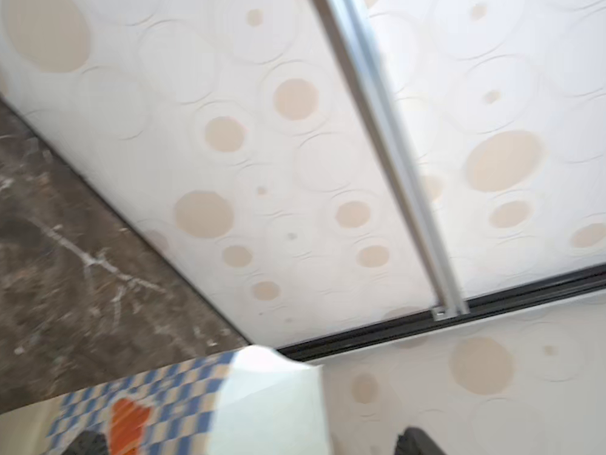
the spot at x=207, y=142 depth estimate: 22.9 inches
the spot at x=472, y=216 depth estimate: 28.1 inches
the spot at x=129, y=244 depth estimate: 24.0 inches
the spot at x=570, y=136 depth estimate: 24.2 inches
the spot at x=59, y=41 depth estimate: 18.2 inches
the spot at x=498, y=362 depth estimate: 31.9 inches
